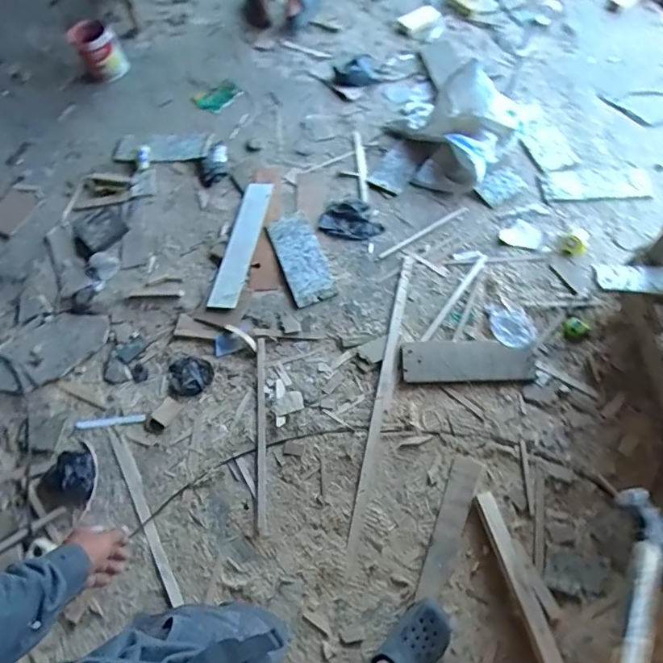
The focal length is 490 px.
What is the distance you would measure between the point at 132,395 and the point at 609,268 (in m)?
1.61

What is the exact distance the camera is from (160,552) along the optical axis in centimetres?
143.7

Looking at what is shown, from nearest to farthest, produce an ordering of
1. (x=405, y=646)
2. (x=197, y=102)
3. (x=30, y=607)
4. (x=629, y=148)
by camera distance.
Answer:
(x=30, y=607) → (x=405, y=646) → (x=629, y=148) → (x=197, y=102)

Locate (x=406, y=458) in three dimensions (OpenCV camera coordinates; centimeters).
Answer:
(22.6, 38.1, 148.3)

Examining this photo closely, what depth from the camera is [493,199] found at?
6.251 feet

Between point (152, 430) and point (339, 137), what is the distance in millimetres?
1429

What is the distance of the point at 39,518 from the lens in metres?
1.55

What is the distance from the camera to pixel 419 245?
1849 millimetres

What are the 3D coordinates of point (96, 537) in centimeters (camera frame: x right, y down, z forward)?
(-31.8, 27.8, 66.7)

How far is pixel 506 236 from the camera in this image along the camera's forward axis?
6.020ft

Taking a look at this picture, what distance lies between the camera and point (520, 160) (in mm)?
2006

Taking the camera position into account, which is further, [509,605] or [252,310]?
[252,310]

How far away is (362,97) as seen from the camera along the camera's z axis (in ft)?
7.55

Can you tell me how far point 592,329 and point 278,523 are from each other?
117.5 cm

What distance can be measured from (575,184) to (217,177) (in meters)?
1.47

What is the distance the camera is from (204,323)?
1808 mm

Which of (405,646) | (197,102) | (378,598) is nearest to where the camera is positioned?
(405,646)

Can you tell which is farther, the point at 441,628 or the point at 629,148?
the point at 629,148

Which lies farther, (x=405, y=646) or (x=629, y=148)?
(x=629, y=148)

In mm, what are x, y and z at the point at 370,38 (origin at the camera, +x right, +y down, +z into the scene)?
(194, -1451, 2445)

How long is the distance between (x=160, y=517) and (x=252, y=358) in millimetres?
578

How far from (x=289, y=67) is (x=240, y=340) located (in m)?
1.55

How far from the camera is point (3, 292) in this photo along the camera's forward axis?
2.07 metres
